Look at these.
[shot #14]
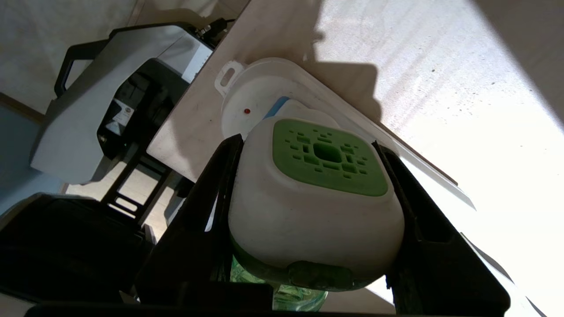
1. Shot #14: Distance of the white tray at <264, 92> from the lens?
150 millimeters
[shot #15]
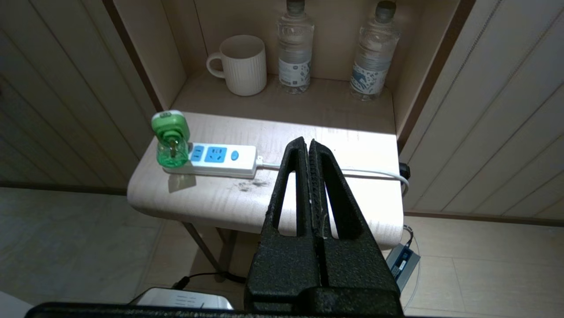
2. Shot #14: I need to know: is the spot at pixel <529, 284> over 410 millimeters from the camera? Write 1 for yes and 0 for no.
0
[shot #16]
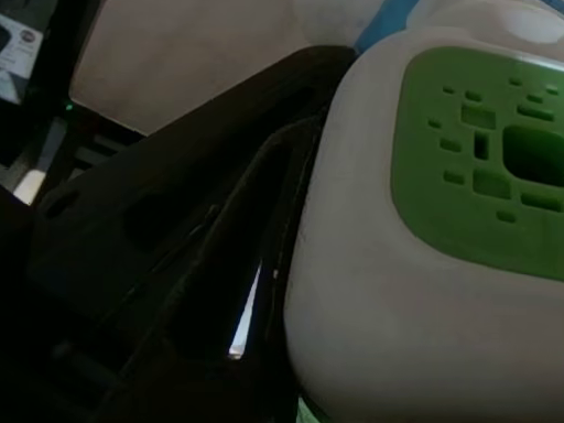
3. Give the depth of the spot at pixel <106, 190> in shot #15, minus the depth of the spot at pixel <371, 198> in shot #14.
1183 millimeters
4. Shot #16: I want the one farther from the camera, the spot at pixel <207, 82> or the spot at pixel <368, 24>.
the spot at pixel <207, 82>
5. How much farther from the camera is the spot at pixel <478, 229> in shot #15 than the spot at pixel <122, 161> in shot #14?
329 millimeters
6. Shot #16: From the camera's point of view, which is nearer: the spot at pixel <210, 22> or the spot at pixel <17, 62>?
the spot at pixel <210, 22>
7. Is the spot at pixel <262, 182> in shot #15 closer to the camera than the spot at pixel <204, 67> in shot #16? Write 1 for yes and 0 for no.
0
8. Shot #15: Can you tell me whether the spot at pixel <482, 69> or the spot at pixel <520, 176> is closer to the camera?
the spot at pixel <482, 69>
